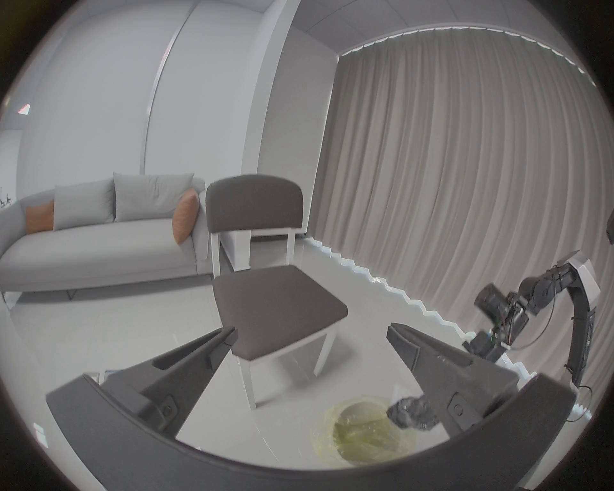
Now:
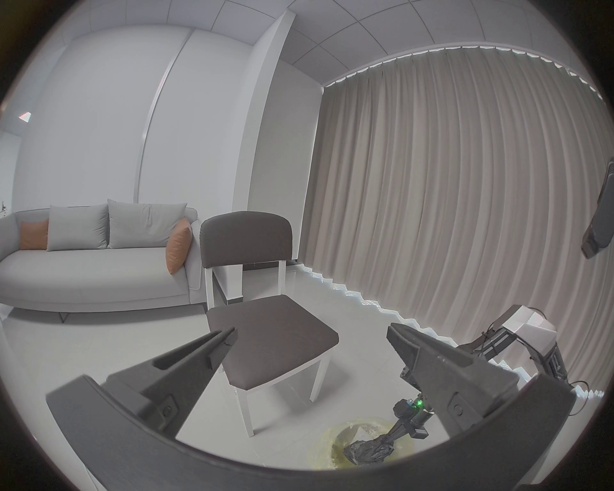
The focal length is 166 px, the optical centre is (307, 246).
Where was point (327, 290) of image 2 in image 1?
[335, 264]
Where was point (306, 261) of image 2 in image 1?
[316, 235]
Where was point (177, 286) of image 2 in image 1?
[184, 256]
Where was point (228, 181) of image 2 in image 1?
[236, 149]
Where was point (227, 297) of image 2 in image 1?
[235, 268]
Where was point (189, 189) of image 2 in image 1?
[197, 159]
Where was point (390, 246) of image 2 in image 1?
[403, 224]
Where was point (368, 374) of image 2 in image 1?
[372, 351]
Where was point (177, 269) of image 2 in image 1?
[184, 238]
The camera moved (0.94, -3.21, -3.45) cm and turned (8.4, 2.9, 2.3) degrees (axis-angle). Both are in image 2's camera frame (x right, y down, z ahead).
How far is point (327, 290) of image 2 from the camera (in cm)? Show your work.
In image 1: (335, 264)
Lens distortion: small
With the camera's turn undone = (335, 264) rotated by (-8.4, -2.9, -2.3) degrees = (328, 288)
Parallax in y = 288 - 290 = -2 px, too small to triangulate
Depth ~ 188.7 cm
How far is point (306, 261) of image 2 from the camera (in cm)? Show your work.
In image 1: (316, 235)
Lens distortion: small
With the camera's turn undone = (316, 235) rotated by (-8.4, -2.9, -2.3) degrees = (308, 259)
Parallax in x = 308 - 306 = 2 px, too small to triangulate
Depth ~ 243.0 cm
